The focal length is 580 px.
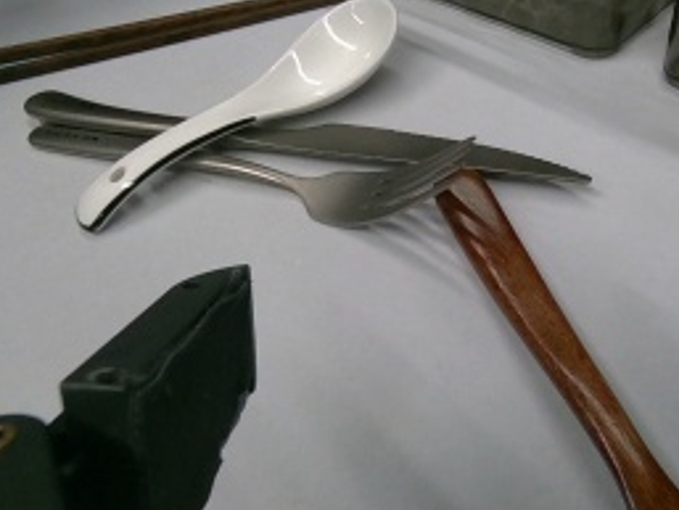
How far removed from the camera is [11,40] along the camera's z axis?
32.0 centimetres

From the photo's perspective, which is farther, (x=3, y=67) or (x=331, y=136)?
(x=3, y=67)

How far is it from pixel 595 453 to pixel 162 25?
26.7cm

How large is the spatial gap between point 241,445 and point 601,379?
0.282 feet

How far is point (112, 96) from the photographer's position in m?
0.261

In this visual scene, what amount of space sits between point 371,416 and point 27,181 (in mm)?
171

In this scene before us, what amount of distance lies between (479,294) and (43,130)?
7.64 inches

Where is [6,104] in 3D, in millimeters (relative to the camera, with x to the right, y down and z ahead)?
(-146, -67, 277)

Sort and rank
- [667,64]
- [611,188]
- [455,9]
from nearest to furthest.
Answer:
1. [611,188]
2. [667,64]
3. [455,9]

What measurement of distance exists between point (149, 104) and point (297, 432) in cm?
16.7

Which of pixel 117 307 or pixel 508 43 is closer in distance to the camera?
pixel 117 307

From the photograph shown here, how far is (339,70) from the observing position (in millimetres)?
209

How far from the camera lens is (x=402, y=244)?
0.553 feet

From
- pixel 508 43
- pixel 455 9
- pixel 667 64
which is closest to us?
pixel 667 64

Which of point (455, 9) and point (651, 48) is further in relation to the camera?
point (455, 9)

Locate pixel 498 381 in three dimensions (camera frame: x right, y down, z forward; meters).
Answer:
(0.038, 0.030, 0.134)

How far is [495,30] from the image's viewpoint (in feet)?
0.745

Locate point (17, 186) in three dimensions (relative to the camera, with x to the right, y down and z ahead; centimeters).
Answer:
(-12.0, -2.6, 23.3)

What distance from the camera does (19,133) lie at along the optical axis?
259 millimetres

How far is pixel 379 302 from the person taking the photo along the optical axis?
6.20 inches

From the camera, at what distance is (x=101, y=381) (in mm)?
64

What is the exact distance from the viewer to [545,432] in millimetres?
123

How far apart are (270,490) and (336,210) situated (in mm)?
84
